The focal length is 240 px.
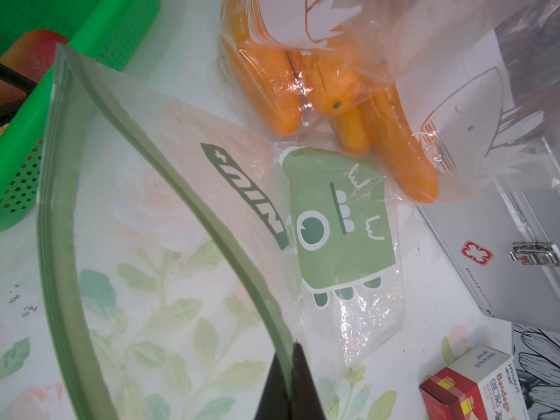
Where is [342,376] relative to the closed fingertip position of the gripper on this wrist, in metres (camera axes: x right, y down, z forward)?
(0.077, 0.145, 0.198)

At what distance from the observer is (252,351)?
270mm

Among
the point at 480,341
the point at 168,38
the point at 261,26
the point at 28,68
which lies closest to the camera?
the point at 261,26

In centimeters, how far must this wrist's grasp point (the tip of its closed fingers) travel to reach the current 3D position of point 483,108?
22.1

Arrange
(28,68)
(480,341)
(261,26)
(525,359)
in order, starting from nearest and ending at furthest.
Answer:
1. (261,26)
2. (28,68)
3. (480,341)
4. (525,359)

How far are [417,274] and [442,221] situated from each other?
0.264ft

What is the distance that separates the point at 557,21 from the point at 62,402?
18.72 inches

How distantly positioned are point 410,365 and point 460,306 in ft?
0.41

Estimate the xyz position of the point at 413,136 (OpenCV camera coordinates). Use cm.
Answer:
(13.2, -6.7, 22.8)

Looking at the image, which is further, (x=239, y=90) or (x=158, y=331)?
(x=239, y=90)

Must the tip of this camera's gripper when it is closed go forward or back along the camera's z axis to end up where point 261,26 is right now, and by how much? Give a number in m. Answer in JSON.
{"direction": "forward", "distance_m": 0.091}

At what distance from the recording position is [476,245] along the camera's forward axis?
308 mm

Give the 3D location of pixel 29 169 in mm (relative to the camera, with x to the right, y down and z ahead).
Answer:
(-203, -31, 200)

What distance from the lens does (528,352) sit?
40.9 cm

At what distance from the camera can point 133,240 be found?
0.26 metres

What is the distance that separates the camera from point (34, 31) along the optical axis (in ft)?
0.73

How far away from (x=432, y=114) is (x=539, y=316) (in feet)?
0.99

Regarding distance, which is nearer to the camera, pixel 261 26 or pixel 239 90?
pixel 261 26

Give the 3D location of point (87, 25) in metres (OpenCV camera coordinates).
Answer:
(-0.148, -0.133, 0.193)

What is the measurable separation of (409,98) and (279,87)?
0.399 feet

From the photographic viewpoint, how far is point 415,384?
1.048 ft

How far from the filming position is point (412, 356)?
1.060 ft

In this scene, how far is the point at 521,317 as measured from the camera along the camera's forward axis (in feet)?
1.03

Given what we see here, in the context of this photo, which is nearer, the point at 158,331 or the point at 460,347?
the point at 158,331

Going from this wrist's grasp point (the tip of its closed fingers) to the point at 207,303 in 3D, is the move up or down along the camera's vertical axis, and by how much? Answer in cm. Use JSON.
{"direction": "down", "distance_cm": 4.5}

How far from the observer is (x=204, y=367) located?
25.7 cm

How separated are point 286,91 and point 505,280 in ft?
1.19
